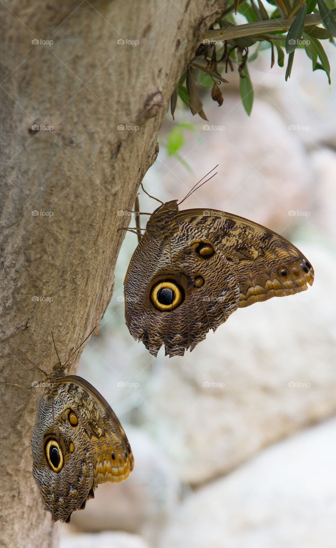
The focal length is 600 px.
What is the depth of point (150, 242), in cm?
28.4
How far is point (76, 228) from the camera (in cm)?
23.3
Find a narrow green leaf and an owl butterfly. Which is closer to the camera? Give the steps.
Narrow green leaf: at (246, 90), depth: about 36.0 cm
Owl butterfly: at (75, 442), depth: about 25.9 cm
Comparison: 25.9 < 36.0
Closer to the camera: owl butterfly
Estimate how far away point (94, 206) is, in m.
0.230
